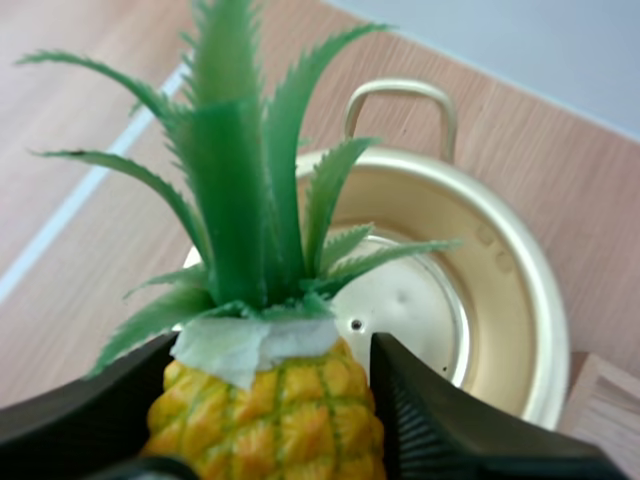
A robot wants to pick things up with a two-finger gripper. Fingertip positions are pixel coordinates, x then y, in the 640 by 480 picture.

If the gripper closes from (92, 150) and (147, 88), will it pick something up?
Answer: No

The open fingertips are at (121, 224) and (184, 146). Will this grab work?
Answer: Yes

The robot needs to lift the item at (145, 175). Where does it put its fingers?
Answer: [[126, 209], [171, 156]]

